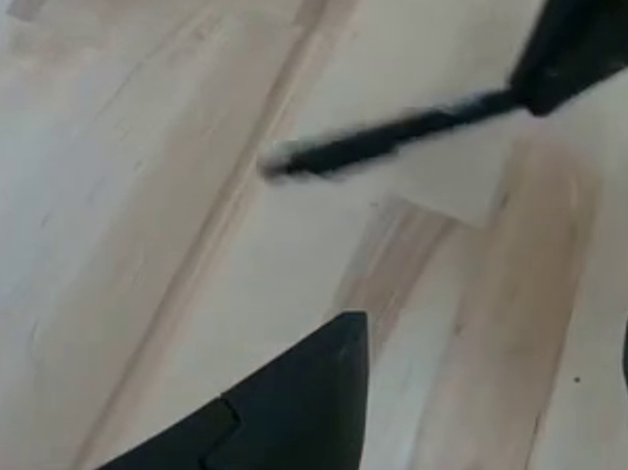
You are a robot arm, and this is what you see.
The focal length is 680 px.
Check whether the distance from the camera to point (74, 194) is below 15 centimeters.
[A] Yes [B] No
[B] No
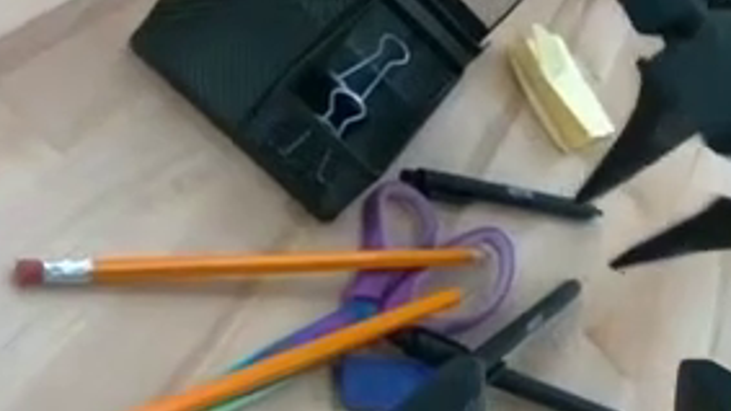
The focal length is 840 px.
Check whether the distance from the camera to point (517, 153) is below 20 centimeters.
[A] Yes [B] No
[B] No
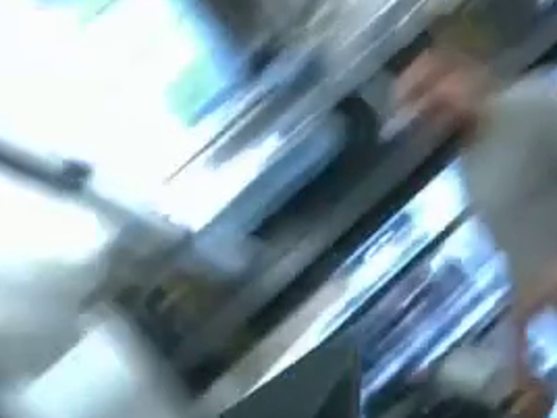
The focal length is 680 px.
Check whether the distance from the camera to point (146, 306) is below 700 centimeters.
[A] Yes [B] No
[A] Yes
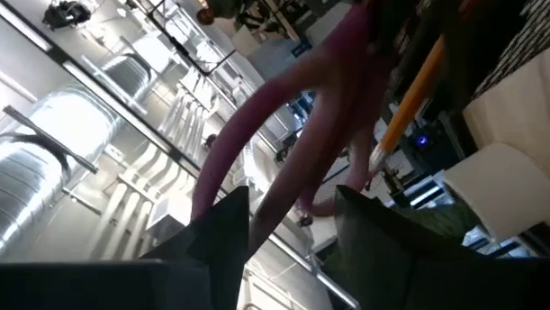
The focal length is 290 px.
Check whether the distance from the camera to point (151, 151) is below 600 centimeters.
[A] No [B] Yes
[B] Yes
